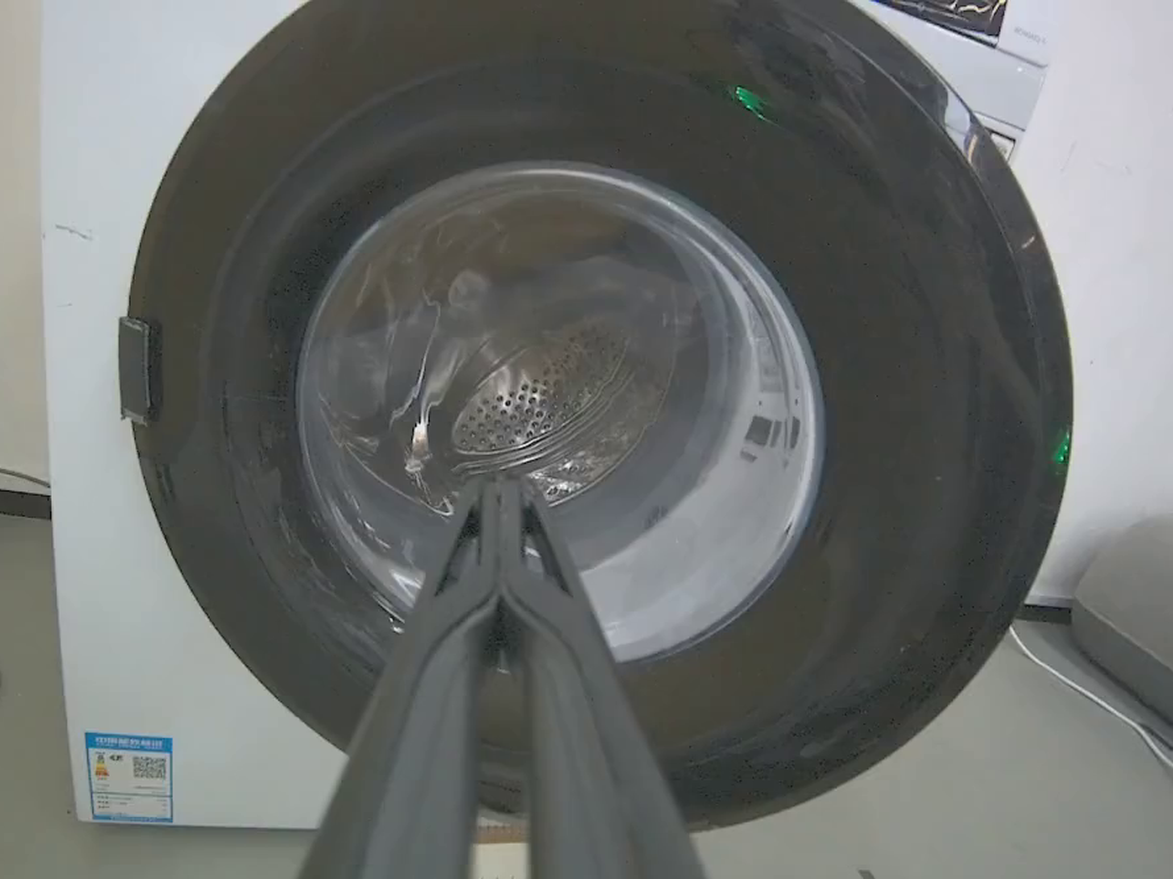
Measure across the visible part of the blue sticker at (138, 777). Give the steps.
Real size ≈ 6.8 cm
Edge pixels: (88, 777), (171, 777)
Size in the image = 171 - 88 = 83 px
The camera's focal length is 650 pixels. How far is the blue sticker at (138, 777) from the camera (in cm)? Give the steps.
Distance = focal length * real size / size in the image = 650 * 6.8 / 83 = 53.3 cm
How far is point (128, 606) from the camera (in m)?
0.474
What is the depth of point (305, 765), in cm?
56.5
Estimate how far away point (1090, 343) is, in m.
1.077
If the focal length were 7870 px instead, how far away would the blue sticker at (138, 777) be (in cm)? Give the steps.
Distance = focal length * real size / size in the image = 7870 * 6.8 / 83 = 644.8 cm
